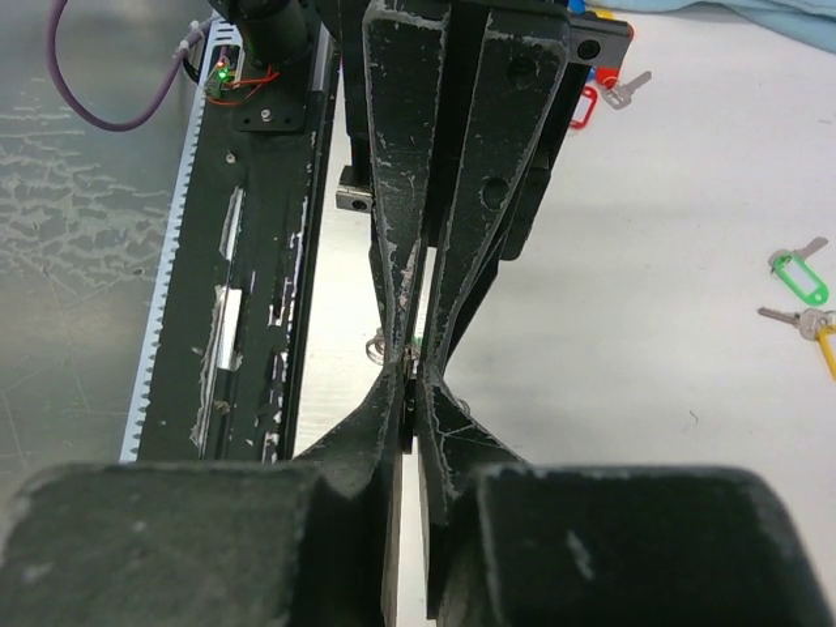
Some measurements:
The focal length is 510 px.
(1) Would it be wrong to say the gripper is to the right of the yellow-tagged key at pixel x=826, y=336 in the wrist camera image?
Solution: yes
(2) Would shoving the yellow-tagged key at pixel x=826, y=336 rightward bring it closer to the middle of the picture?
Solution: no
